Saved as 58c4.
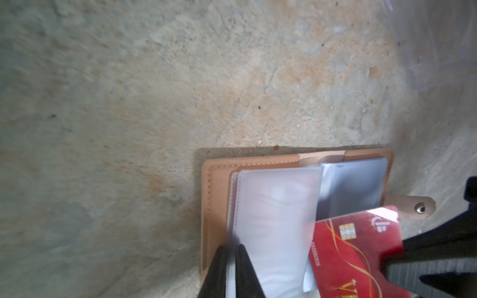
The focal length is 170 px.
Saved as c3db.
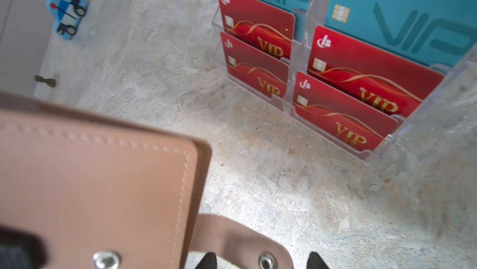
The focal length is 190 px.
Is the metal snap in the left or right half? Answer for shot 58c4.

right

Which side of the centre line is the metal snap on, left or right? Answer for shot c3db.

left

